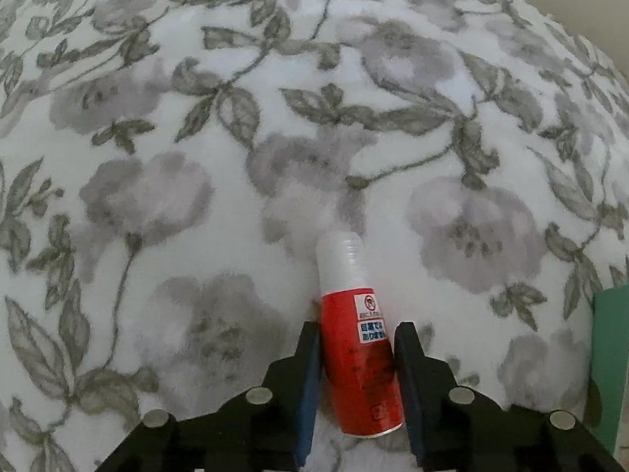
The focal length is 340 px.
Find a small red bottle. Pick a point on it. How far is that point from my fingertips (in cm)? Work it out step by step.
Where the fingertips would meet: at (354, 334), depth ≈ 13.1 cm
Small red bottle: at (357, 356), depth ≈ 11.0 cm
Ahead = object depth - fingertip depth = 11.0 - 13.1 = -2.1 cm
Right of the fingertips ≈ 0.1 cm
Down from the fingertips ≈ 0.2 cm
Straight-line distance = sqrt(ahead^2 + right^2 + down^2) = sqrt((-2.1)^2 + 0.1^2 + 0.2^2) = 2.1 cm
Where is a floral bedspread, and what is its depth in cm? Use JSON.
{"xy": [146, 121], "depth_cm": 13.8}
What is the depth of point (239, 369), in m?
0.119
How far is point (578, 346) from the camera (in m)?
0.152
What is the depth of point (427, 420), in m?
0.076
